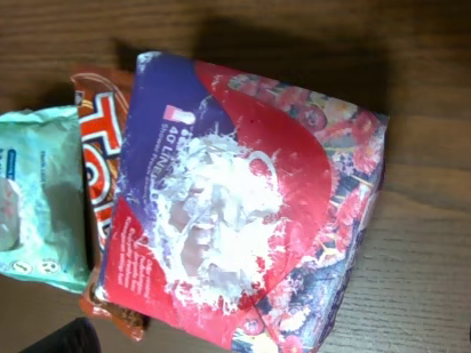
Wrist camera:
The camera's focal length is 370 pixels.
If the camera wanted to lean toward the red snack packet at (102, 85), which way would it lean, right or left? left
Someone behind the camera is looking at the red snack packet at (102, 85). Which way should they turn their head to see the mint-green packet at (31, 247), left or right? left
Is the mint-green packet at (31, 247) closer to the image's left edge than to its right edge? yes
